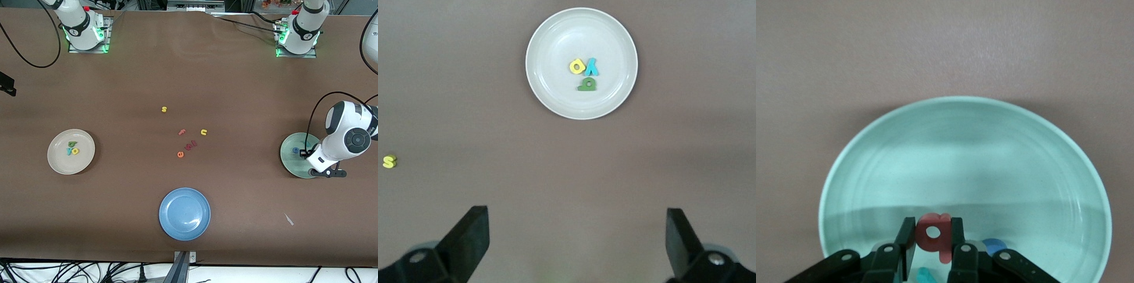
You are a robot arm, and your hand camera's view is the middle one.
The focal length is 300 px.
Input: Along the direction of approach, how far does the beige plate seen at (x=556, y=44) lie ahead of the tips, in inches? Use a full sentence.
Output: Measured along the approach axis, the fingertips are short of the beige plate seen at (x=556, y=44) by 15.6 inches.
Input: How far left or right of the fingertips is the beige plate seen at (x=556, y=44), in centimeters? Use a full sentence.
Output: The lateral move that lines the hand up with the beige plate seen at (x=556, y=44) is 6.4 centimeters to the left.
